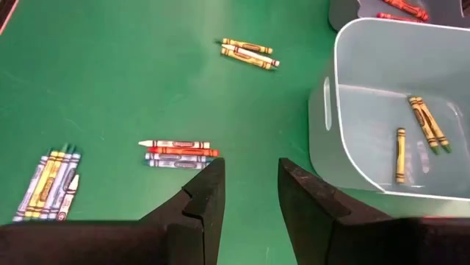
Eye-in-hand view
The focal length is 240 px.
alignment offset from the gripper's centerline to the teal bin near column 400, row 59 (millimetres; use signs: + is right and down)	(205, -34)
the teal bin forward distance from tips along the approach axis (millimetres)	225
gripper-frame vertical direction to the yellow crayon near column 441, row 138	down
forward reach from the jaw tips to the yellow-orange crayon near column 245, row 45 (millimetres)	299
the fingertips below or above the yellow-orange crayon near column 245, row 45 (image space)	below
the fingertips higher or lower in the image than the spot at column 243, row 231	higher
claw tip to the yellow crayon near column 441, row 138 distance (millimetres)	372
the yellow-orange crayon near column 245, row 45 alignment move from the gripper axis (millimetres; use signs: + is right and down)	(7, -49)
